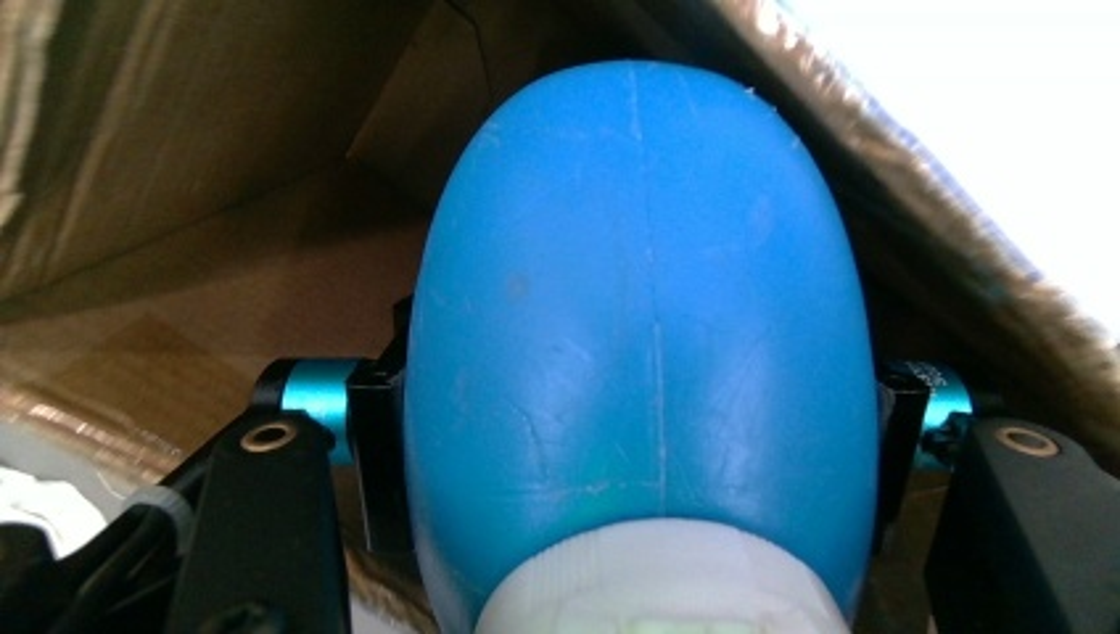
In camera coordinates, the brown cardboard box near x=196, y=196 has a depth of 0.12 m.
